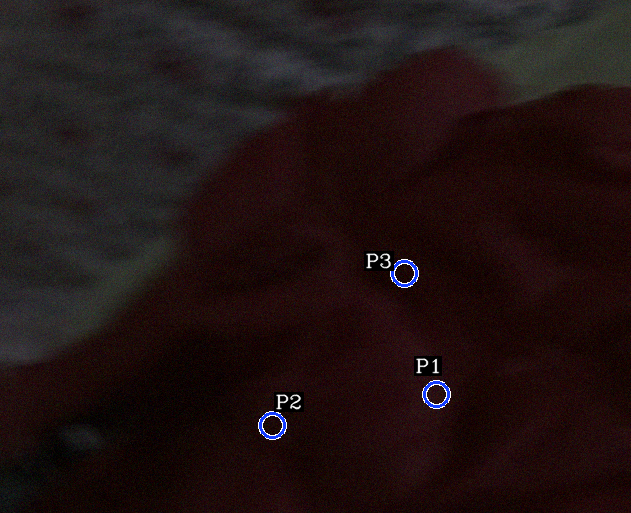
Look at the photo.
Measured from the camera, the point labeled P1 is 21 cm away.
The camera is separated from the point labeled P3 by 25 cm.
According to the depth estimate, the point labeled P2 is 24 cm from the camera.
